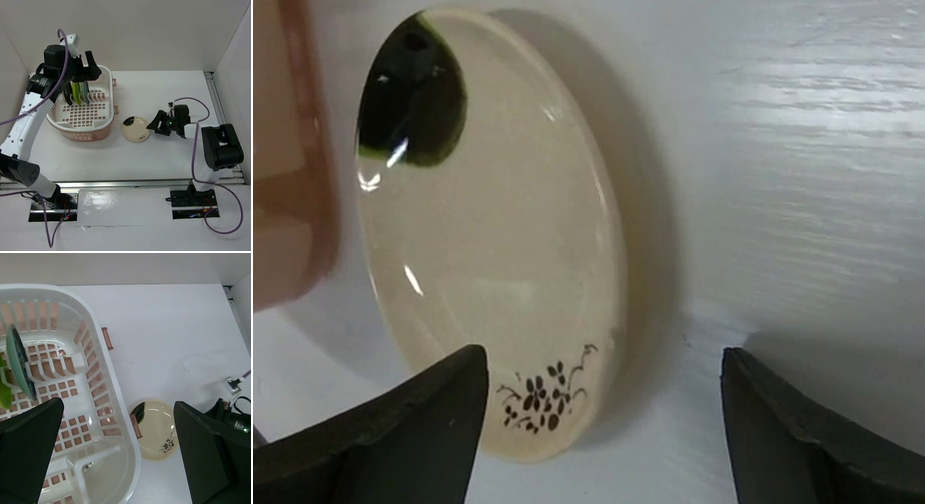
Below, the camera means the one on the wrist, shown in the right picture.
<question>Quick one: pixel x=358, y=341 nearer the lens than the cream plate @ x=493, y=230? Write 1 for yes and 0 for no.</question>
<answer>0</answer>
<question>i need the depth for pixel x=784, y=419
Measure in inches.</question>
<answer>~3.6 inches.</answer>
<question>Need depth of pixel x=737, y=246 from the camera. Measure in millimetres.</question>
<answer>~138 millimetres.</answer>
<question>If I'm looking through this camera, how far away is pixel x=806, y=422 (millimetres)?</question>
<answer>~90 millimetres.</answer>
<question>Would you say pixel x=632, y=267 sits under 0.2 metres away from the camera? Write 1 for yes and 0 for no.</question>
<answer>1</answer>
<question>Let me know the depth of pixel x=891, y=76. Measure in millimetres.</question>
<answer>~107 millimetres.</answer>
